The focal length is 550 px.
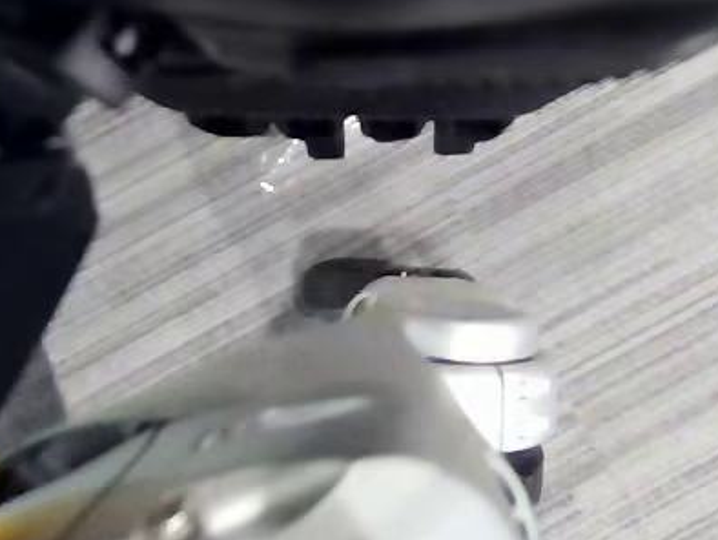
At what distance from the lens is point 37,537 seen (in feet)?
0.20

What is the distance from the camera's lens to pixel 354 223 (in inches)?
24.48

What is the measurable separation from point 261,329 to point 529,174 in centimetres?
34.4

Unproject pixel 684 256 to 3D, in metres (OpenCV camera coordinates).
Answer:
(0.345, -0.015, 0.622)

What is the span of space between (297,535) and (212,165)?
0.60 meters

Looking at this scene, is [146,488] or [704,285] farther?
[704,285]

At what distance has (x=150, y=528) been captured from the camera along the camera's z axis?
63mm

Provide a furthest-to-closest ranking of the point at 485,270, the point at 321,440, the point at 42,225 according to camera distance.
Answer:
the point at 485,270 > the point at 321,440 > the point at 42,225

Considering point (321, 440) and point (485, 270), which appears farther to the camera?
point (485, 270)

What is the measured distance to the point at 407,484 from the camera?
4.18 inches

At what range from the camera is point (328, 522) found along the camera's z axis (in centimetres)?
9.2

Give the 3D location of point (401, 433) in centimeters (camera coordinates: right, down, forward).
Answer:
(1.2, 4.6, 15.9)

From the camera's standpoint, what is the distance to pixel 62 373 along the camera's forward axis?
616mm

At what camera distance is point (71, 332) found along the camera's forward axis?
617mm

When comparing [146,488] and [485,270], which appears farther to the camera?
[485,270]

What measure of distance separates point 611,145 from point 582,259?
13.1cm

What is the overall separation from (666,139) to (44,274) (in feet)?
2.27

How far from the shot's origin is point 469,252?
0.62 meters

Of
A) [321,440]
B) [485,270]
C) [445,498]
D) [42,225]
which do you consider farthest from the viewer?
[485,270]

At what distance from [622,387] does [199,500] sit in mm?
631

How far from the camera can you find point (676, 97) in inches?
24.73

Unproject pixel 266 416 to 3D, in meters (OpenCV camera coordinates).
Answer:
(-0.021, 0.033, 0.127)

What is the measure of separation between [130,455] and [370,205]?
1.703 ft
